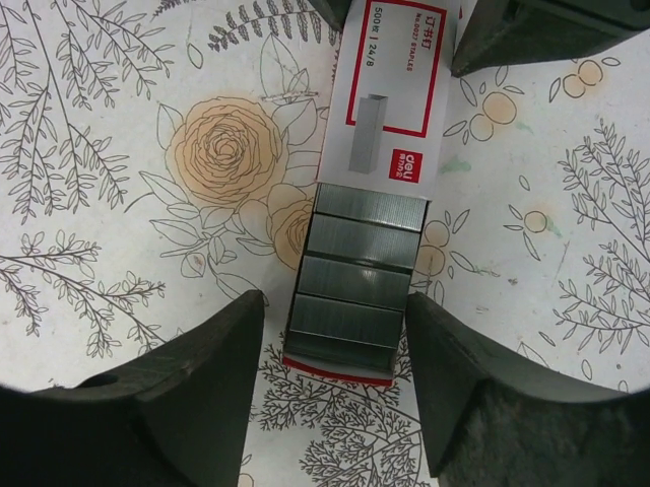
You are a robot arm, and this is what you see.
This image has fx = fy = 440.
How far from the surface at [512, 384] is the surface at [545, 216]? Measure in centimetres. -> 10.3 centimetres
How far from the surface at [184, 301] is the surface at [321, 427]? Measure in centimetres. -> 6.5 centimetres
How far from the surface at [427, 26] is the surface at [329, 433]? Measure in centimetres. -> 14.2 centimetres
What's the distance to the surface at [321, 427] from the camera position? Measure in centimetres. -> 15.3 centimetres
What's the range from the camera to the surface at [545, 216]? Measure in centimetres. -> 15.6 centimetres
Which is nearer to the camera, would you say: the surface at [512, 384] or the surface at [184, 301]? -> the surface at [512, 384]
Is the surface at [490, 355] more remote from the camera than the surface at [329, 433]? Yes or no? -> no
